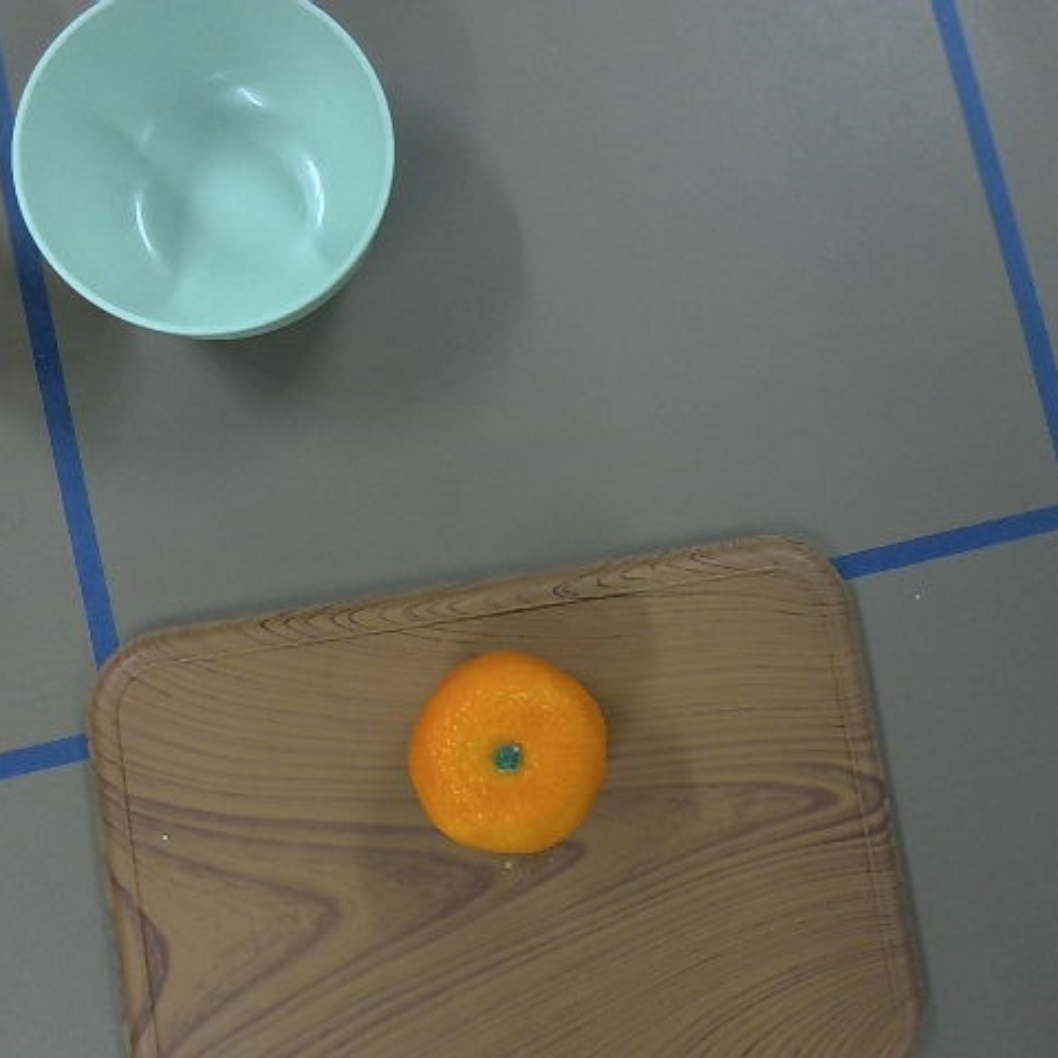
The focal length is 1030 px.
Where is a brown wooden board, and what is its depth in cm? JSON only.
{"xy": [719, 913], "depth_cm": 39.3}
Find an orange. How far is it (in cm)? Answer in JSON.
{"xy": [510, 732], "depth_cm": 34.7}
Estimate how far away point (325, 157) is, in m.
0.408
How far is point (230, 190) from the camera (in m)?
0.413
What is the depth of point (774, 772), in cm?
39.9
